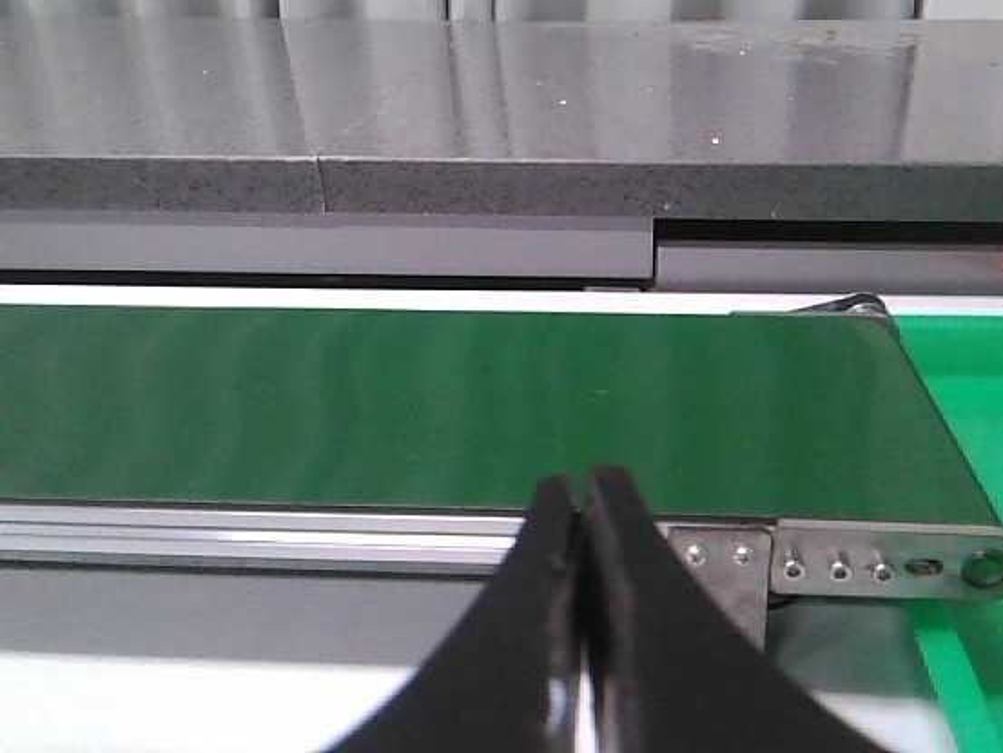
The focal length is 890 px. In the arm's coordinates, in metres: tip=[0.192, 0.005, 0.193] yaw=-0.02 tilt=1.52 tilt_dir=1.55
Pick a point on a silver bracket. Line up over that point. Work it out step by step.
Silver bracket: at (728, 557)
Spot straight below the gripper: below the image
Offset right in the image ≈ 0.048 m
Offset up in the image ≈ 0.147 m
Image right, in the arm's axes = (cos(yaw), sin(yaw)) = (cos(-0.02), sin(-0.02)) = (1.000, -0.020)
Image up, in the arm's axes = (-sin(yaw), cos(yaw)) = (0.020, 1.000)
Move = offset right · image right + offset up · image up = 0.048 · (1.000, -0.020) + 0.147 · (0.020, 1.000) = (0.051, 0.146) m
Target = tip + move = (0.192, 0.005) + (0.051, 0.146) = (0.243, 0.151) m
Length of the move = √(0.051² + 0.146²) = 0.155 m
Already lined up (within 0.02 m)? 0.155 ≥ 0.02, so no
